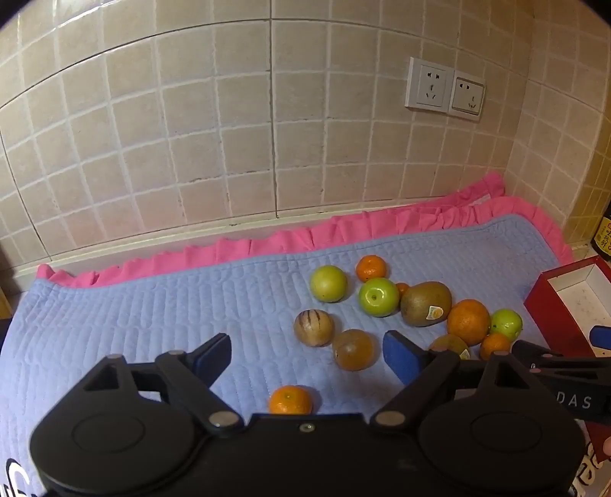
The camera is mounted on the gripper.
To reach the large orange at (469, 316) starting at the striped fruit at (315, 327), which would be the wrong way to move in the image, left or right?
Left
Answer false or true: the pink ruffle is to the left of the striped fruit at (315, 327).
False
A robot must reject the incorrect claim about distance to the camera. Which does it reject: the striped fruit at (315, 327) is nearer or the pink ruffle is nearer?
The pink ruffle is nearer
